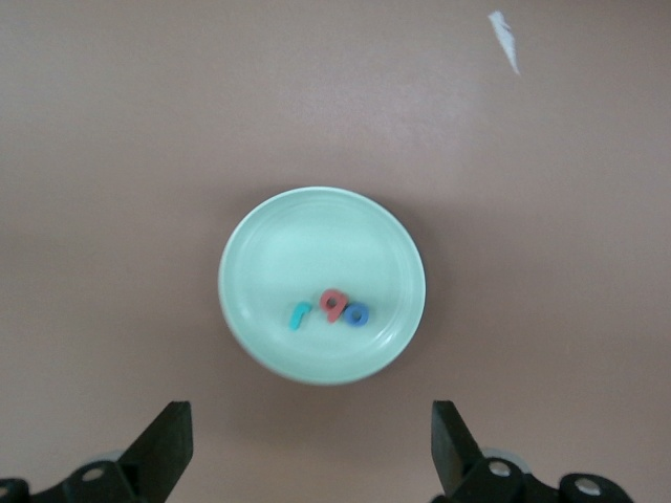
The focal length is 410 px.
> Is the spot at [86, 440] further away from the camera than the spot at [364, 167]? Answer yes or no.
yes
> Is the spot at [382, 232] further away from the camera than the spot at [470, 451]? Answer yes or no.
yes
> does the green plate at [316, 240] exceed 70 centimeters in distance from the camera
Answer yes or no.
no
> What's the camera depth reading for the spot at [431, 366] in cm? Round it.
About 43 centimeters from the camera.
